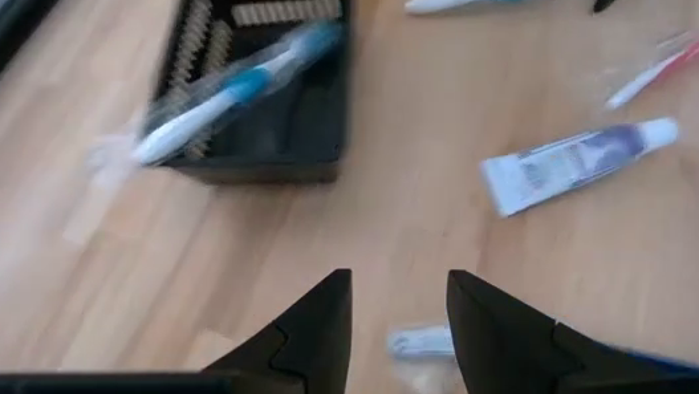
estimated depth of the spot at (531,4): 29.7 cm
3D dist the spot at (324,283) to the spot at (275,141): 19.5 cm
lens-to-spot at (324,283) distance: 9.8 cm
shallower of the spot at (275,141) and the spot at (651,243): the spot at (651,243)
Distance (the spot at (651,243), the spot at (641,275)): 1.9 cm
